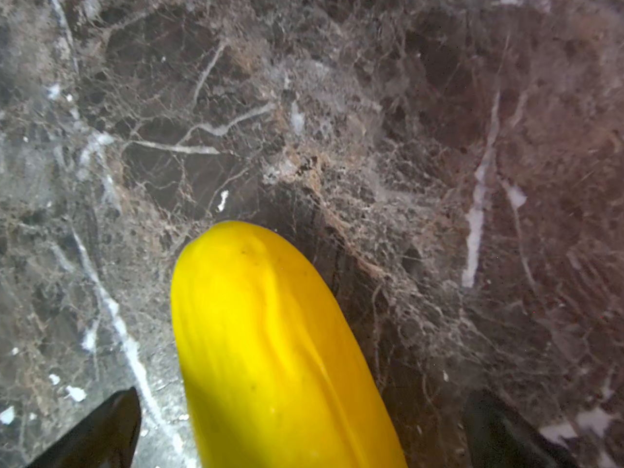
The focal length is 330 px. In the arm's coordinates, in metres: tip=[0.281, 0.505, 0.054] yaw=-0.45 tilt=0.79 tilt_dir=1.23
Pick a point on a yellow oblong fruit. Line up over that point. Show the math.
Yellow oblong fruit: at (280, 363)
Where the gripper would land: (295, 406)
Gap right in the picture ≈ -0.003 m
Gap up in the picture ≈ 0.012 m
Picture right, in the arm's axes = (cos(yaw), sin(yaw)) = (cos(-0.45), sin(-0.45)) = (0.900, -0.435)
Picture up, in the arm's axes = (-sin(yaw), cos(yaw)) = (0.435, 0.900)
Move = gap right × picture right + gap up × picture up = -0.003 × (0.900, -0.435) + 0.012 × (0.435, 0.900) = (0.003, 0.012) m
Target = tip + move = (0.281, 0.505) + (0.003, 0.012) = (0.284, 0.517) m
Length of the move = √(0.003² + 0.012²) = 0.012 m
Already lined up (within 0.02 m)? 0.012 < 0.02, so yes
